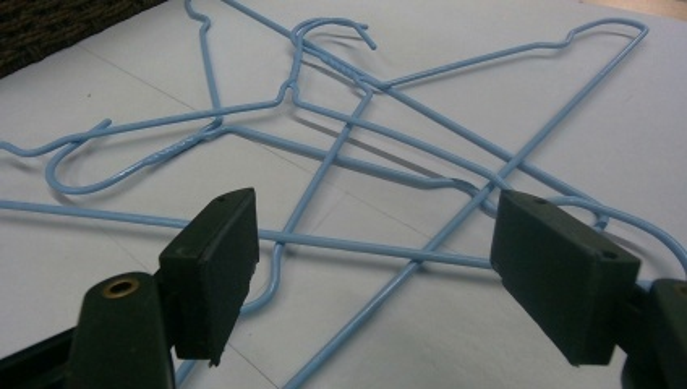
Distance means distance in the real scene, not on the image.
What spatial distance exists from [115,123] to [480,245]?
239 mm

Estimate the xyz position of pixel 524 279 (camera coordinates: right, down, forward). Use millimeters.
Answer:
(44, 20, 85)

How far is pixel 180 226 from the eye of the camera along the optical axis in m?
0.179

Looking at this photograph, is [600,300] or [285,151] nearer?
[600,300]

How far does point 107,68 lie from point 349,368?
11.28 inches

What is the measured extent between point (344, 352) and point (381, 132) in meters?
0.131

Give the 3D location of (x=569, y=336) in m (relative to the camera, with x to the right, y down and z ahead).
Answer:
(0.047, 0.029, 0.072)

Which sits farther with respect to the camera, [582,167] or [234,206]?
[582,167]

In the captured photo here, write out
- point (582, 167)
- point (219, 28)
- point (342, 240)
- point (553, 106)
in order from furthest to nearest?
point (219, 28)
point (553, 106)
point (582, 167)
point (342, 240)

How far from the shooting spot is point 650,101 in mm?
229

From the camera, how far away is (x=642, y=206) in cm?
17.9

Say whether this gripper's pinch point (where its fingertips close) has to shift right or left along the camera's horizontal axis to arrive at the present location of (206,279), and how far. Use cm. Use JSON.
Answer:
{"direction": "left", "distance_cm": 3.5}

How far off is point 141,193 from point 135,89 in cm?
10.5

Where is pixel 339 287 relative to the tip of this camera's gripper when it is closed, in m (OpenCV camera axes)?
(-0.010, 0.033, 0.046)

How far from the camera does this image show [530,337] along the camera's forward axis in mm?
142

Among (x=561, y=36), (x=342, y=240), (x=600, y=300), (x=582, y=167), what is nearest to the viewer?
(x=600, y=300)

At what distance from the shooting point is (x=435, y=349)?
0.140 m

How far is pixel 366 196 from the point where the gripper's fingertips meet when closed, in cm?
7.7

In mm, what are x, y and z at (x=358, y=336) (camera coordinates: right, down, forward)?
(7, 58, 145)

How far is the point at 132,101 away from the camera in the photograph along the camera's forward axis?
0.248 meters

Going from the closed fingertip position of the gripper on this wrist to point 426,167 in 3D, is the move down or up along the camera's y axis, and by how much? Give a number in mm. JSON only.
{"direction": "up", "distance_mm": 24}

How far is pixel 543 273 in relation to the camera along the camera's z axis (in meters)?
0.079

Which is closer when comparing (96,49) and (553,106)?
(553,106)

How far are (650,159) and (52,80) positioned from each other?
40.8 cm

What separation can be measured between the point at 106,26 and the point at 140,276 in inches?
13.43

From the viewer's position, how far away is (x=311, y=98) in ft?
0.800

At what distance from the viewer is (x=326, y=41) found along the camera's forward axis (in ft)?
0.947
